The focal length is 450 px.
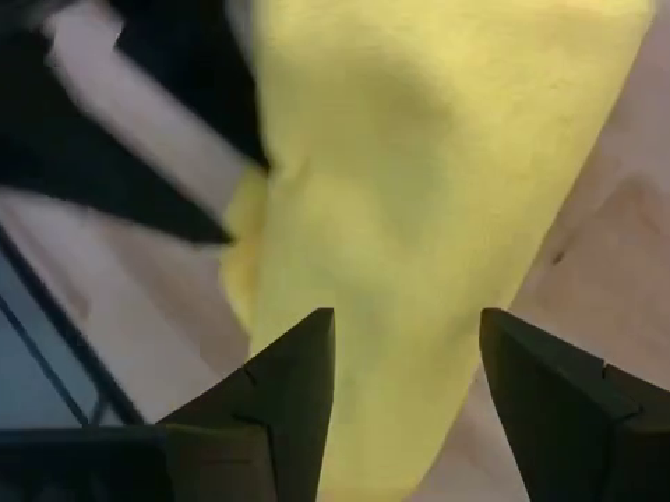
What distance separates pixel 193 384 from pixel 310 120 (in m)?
0.153

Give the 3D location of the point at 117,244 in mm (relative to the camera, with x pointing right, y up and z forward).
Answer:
(-116, 3, 256)

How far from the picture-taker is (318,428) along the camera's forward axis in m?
0.087

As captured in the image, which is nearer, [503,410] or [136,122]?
[503,410]

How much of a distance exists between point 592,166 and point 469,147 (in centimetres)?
3.5

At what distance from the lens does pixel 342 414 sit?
0.525 feet

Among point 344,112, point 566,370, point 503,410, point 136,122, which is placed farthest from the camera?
point 136,122

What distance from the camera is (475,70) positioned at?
0.116 meters

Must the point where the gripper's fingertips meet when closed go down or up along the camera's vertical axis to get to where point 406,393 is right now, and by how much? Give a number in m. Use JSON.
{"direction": "down", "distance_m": 0.029}

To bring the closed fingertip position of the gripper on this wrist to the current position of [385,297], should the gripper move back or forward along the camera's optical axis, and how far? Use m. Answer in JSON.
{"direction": "forward", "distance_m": 0.034}

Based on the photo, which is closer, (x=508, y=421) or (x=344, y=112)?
(x=508, y=421)

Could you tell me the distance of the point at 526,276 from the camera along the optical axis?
0.133 meters

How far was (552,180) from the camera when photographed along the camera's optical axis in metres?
0.119

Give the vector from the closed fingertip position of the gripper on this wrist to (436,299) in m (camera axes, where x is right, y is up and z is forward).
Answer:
(0.010, 0.004, 0.028)

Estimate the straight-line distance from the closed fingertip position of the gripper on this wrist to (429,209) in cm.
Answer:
3.8

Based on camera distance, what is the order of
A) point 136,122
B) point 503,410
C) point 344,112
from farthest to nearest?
1. point 136,122
2. point 344,112
3. point 503,410

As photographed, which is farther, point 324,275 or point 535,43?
point 324,275

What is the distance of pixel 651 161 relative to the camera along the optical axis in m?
0.111

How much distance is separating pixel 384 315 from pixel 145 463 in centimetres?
11.1

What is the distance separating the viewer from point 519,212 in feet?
0.405

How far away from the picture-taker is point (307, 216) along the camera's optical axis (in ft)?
0.490

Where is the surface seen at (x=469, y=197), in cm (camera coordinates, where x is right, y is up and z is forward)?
(3.8, 1.5, 12.4)

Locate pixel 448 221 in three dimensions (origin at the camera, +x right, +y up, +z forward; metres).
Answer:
(0.033, 0.009, 0.128)

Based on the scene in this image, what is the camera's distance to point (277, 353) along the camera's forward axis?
8.1 centimetres

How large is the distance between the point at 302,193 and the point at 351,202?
0.017 meters

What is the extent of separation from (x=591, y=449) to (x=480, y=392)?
8.7cm

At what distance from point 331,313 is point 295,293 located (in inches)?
2.18
